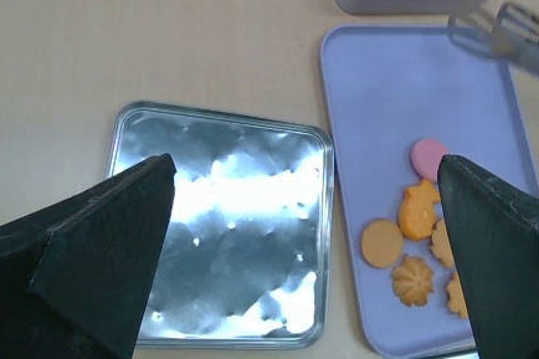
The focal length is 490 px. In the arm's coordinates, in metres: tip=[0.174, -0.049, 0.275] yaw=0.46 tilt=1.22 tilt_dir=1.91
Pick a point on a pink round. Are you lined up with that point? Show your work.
Pink round: pixel (427, 152)
Spot straight below the gripper: (212, 228)
Error right in the image ≈ 0.197 m
Error up in the image ≈ 0.074 m
Image right, in the arm's axes = (cos(yaw), sin(yaw)) = (cos(0.46), sin(0.46)) = (0.896, 0.444)
Image up, in the arm's axes = (-sin(yaw), cos(yaw)) = (-0.444, 0.896)
Move = error right × image right + error up × image up = 0.197 × (0.896, 0.444) + 0.074 × (-0.444, 0.896) = (0.144, 0.154) m
Target = tip + move = (0.174, -0.049) + (0.144, 0.154) = (0.318, 0.105) m
Length of the move = √(0.144² + 0.154²) = 0.211 m
Lined up (within 0.02 m)? 0.211 ≥ 0.02, so no
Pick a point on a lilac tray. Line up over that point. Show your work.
Lilac tray: pixel (400, 85)
Spot straight below the gripper: (212, 228)
Error right in the image ≈ 0.176 m
Error up in the image ≈ 0.144 m
Image right, in the arm's axes = (cos(yaw), sin(yaw)) = (cos(0.46), sin(0.46)) = (0.896, 0.444)
Image up, in the arm's axes = (-sin(yaw), cos(yaw)) = (-0.444, 0.896)
Move = error right × image right + error up × image up = 0.176 × (0.896, 0.444) + 0.144 × (-0.444, 0.896) = (0.094, 0.207) m
Target = tip + move = (0.174, -0.049) + (0.094, 0.207) = (0.268, 0.158) m
Length of the move = √(0.094² + 0.207²) = 0.227 m
Lined up before the move (within 0.02 m)? 0.227 ≥ 0.02, so no
